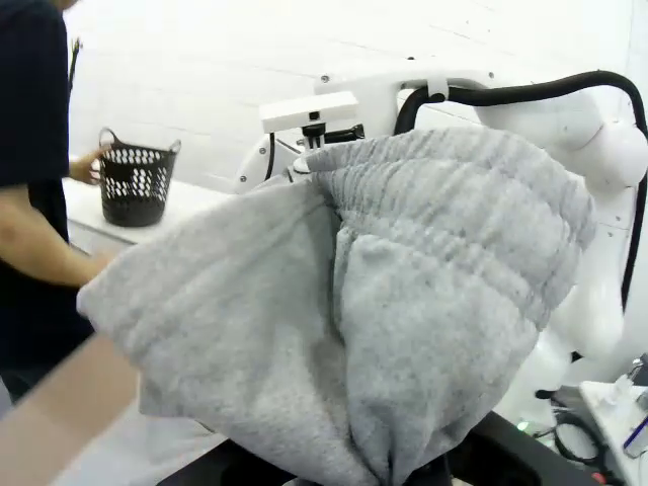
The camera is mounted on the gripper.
Input: Tell me whether point (192, 20) is closer to the camera than point (190, 209).
Output: no
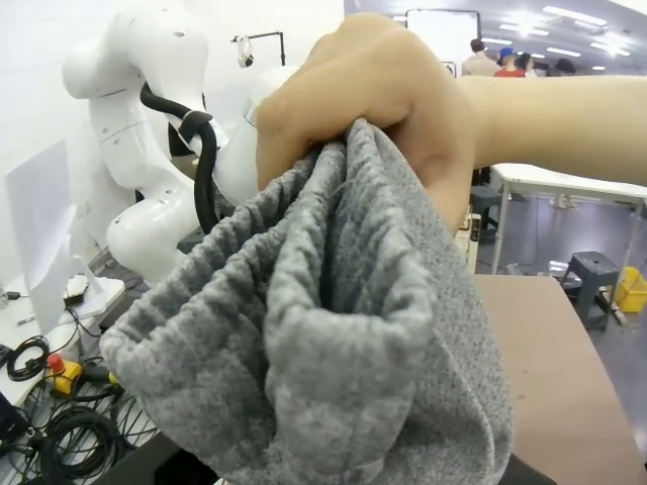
Input: Tell me whether point (526, 43) is closer to the camera than point (72, 281).
Output: no
